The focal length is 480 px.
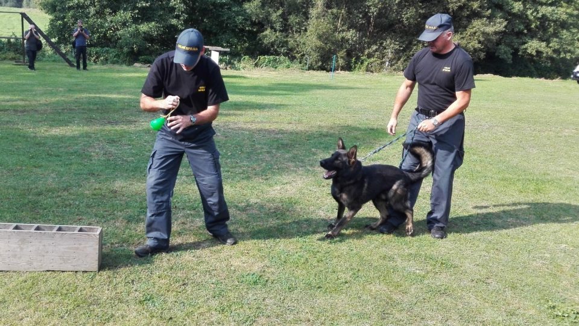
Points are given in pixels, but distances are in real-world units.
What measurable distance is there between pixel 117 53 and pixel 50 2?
624 cm

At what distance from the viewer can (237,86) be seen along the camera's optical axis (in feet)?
66.1

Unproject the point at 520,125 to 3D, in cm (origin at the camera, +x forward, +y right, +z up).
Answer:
(1412, 678, 111)

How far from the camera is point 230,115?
12508 millimetres

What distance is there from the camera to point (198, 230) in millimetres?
5137

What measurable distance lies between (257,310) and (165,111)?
1.95 m

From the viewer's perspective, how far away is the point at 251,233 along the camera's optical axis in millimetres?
5172

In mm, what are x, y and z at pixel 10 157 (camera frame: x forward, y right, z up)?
(7441, -4320, 89)

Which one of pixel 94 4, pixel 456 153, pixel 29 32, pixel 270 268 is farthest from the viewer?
pixel 94 4

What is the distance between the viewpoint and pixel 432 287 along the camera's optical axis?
13.8 ft

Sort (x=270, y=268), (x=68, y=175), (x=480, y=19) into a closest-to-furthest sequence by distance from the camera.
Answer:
(x=270, y=268) → (x=68, y=175) → (x=480, y=19)

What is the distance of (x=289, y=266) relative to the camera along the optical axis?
14.5ft

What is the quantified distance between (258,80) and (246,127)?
43.3ft

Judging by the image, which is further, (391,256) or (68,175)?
(68,175)

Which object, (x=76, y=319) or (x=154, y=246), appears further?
(x=154, y=246)

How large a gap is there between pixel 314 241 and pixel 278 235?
0.40 meters

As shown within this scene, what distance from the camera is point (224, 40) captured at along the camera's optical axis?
124 feet

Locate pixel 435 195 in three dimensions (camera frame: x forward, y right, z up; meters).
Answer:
(5.42, 1.65, -0.36)

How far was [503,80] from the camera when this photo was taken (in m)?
33.9

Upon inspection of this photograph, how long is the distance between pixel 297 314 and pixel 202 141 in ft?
5.96

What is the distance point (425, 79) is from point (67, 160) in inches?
216

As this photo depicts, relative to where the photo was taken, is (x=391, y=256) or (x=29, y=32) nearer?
(x=391, y=256)

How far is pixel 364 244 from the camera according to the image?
507 centimetres
